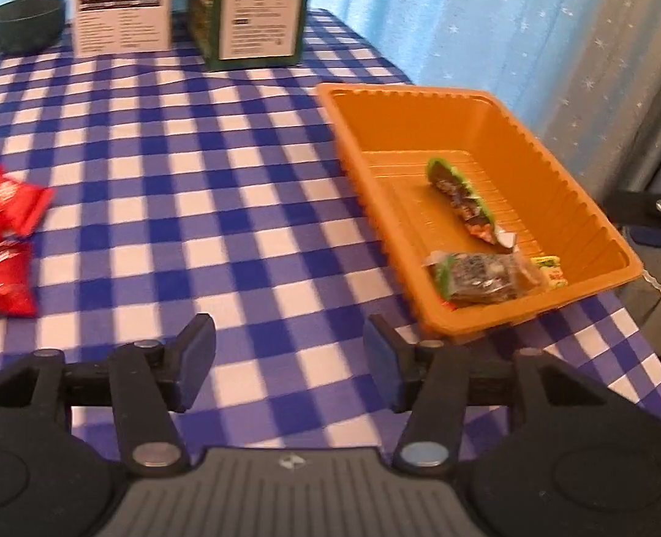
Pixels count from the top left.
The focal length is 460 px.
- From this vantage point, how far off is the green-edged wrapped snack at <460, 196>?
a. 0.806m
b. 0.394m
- b. 0.394m
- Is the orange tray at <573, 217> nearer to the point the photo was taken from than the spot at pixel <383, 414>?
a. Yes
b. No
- b. No
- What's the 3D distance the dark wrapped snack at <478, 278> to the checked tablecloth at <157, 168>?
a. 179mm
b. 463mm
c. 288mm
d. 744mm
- c. 288mm
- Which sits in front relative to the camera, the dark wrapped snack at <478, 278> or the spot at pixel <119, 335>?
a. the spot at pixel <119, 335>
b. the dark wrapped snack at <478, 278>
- a. the spot at pixel <119, 335>
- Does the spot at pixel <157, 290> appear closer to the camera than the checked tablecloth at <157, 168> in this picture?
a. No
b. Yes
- b. Yes
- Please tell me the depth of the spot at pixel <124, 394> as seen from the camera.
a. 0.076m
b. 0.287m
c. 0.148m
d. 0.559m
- a. 0.076m
